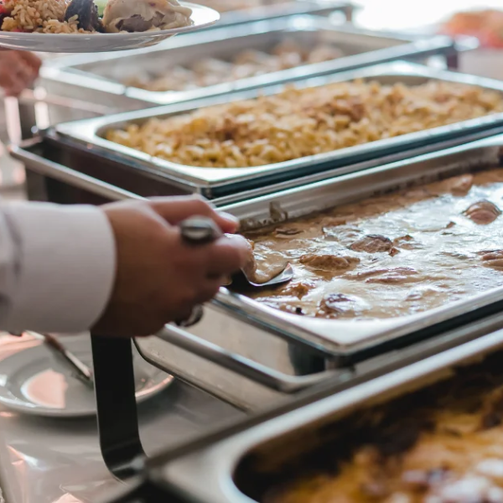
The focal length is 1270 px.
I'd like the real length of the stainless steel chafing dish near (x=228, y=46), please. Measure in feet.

1.9 ft.

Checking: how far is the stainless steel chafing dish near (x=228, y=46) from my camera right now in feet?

6.2 ft.

